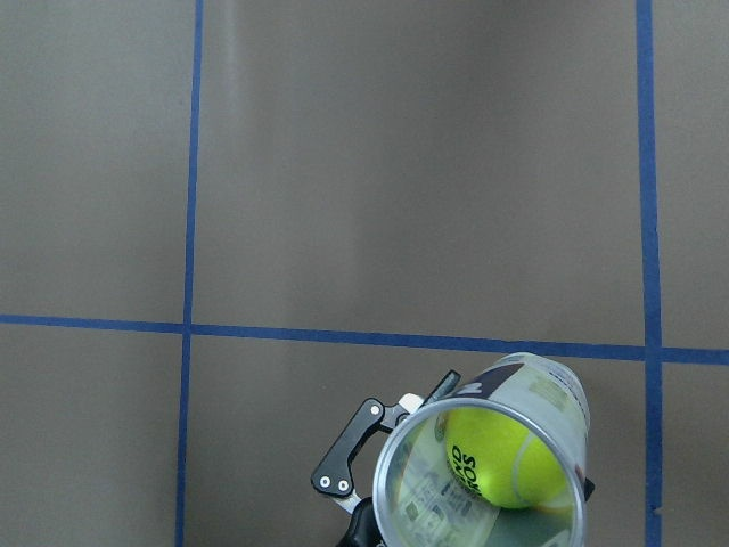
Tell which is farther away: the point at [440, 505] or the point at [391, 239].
the point at [391, 239]
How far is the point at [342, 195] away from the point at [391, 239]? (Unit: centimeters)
6.1 centimeters
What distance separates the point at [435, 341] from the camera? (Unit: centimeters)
41.5 centimeters
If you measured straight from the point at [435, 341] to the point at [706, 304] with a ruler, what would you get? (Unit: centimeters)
18.6 centimeters
